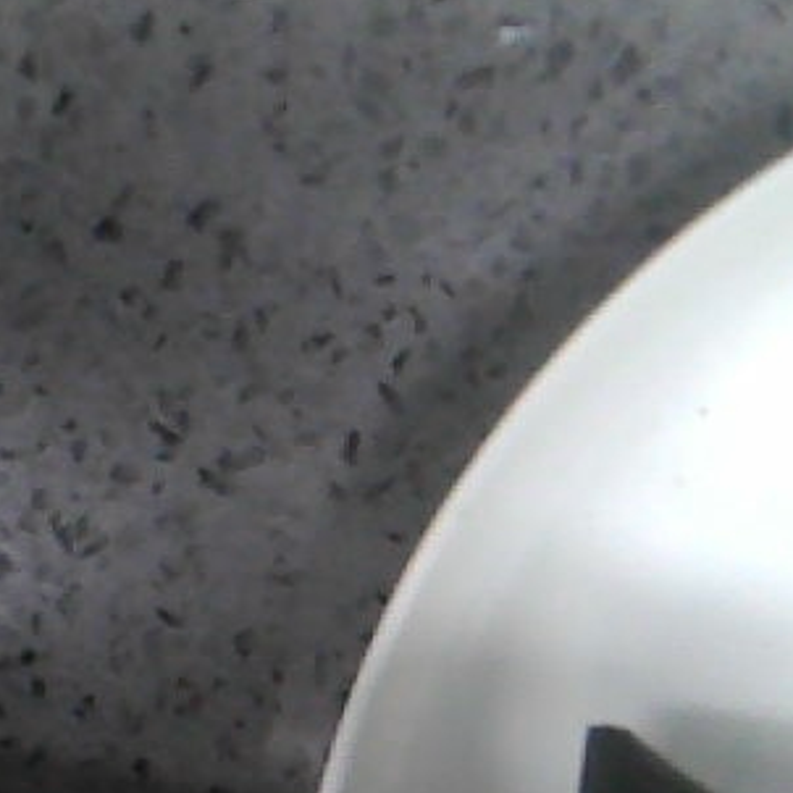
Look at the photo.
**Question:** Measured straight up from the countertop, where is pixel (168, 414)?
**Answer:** 0 inches

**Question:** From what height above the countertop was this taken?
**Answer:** 5 inches

